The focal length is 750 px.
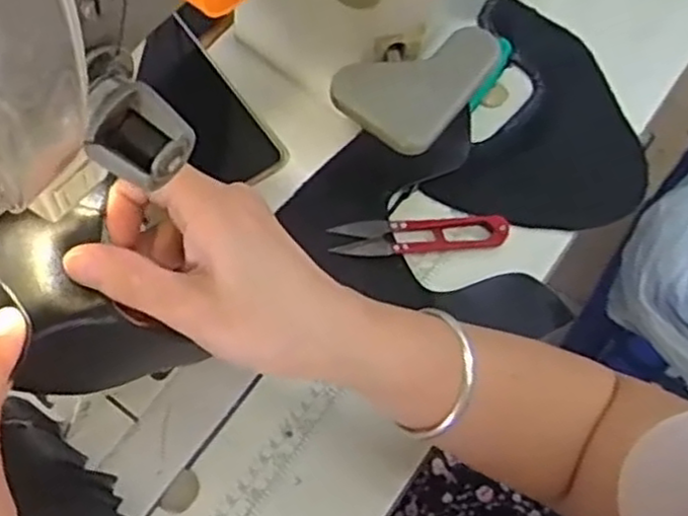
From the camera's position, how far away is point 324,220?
0.512 m

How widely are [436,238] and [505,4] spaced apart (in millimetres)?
222

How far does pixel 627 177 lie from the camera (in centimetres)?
51.8

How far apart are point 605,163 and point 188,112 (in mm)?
293

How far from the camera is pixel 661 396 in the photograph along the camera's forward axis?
0.407 m

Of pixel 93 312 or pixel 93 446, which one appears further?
pixel 93 446

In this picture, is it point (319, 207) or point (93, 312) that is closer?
point (93, 312)

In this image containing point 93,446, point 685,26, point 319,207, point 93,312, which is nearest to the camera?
point 93,312

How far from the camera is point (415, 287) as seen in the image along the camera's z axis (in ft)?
1.609

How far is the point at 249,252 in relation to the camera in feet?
0.947

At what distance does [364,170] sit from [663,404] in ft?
0.766

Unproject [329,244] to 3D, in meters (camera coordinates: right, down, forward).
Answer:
(-0.010, -0.009, 0.507)

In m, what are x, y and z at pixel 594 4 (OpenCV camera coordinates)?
(0.209, -0.212, 0.631)

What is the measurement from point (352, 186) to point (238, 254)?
0.235 meters

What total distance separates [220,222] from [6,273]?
85 mm

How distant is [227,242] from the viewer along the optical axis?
0.285 meters

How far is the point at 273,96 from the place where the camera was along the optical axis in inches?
20.82

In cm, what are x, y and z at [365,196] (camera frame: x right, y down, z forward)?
(1.4, -4.2, 51.1)

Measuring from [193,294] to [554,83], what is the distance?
0.362 m

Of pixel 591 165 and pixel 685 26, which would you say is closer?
pixel 591 165

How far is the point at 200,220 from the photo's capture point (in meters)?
0.285

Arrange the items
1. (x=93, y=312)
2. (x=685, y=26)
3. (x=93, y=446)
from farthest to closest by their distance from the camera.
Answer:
(x=685, y=26) → (x=93, y=446) → (x=93, y=312)

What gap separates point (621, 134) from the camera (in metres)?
0.534
